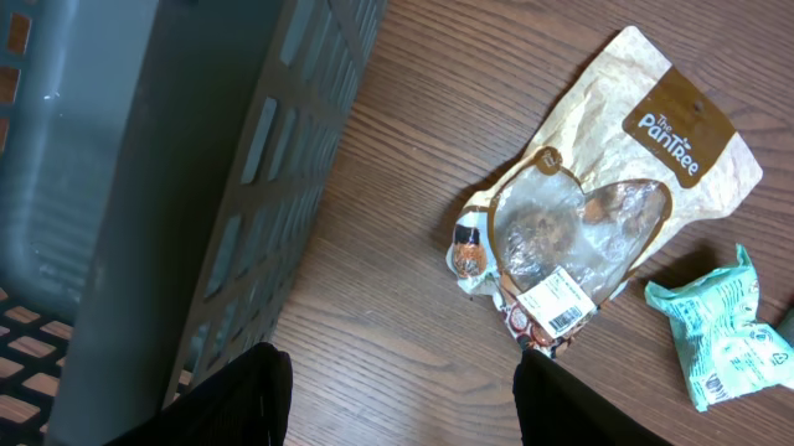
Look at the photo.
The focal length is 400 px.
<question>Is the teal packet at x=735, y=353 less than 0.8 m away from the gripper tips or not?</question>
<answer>yep</answer>
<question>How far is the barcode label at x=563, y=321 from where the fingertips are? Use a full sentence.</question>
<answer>The barcode label at x=563, y=321 lies roughly 24 cm from the fingertips.</answer>
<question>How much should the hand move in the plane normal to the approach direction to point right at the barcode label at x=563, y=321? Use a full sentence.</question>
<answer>Aligning the claw with the barcode label at x=563, y=321 in the gripper's own frame takes 12 cm right and 13 cm down.</answer>
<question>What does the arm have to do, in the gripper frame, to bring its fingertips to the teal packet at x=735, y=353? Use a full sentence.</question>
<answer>The fingertips will meet the teal packet at x=735, y=353 after a gripper-frame move of 26 cm right, 15 cm down and 16 cm forward.</answer>
